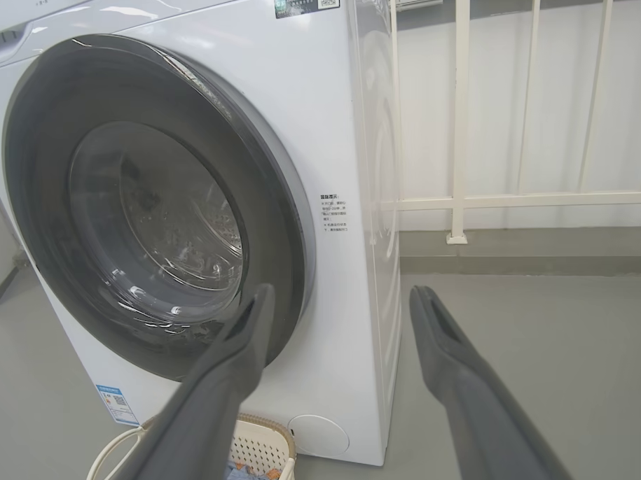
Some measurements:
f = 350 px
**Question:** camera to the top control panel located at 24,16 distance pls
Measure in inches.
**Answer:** It's roughly 16.2 inches from the lens.

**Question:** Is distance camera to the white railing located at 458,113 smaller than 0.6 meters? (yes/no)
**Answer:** No.

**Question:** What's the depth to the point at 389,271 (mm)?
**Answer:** The point at 389,271 sits about 628 millimeters away.

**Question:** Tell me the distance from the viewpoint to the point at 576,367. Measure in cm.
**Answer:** Estimated at 71.7 centimeters.

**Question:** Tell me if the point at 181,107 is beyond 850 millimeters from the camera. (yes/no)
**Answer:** No.

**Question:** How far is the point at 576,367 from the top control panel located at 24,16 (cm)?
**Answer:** Straight line: 111.3 centimeters.

